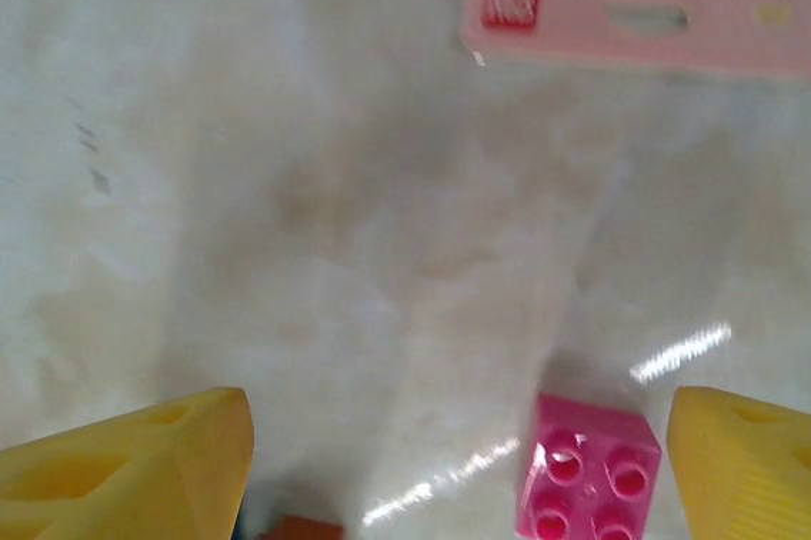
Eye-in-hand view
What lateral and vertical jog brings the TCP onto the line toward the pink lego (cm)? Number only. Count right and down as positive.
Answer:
(3.4, 5.3)
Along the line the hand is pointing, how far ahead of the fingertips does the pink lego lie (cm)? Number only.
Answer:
2.7
